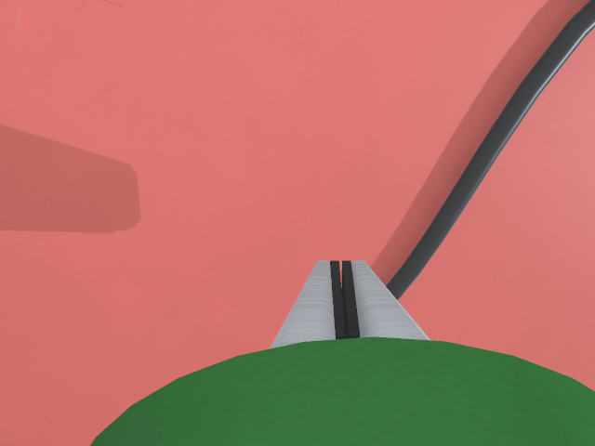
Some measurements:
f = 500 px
**Question:** How far forward of the tool tip is point (374,263), along the tool axis?
**Answer:** 33mm.

**Question:** What's the approach distance from the fingertips to point (385,35)?
**Answer:** 29mm.

**Question:** In tool terms, how much left/right and up/down until the tool tip points at point (385,35)?
**Answer:** 10mm right and 57mm up.

**Question:** From the tips of the fingers, how far forward along the approach axis is point (433,193)?
**Answer:** 36mm.

**Question:** What left-right and up-down translation of the end effector aligns it with point (433,193), leaving depth alone?
**Answer:** 29mm right and 11mm up.

**Question:** Do I correct left or right to get aligned with point (374,263)?
**Answer:** Right.

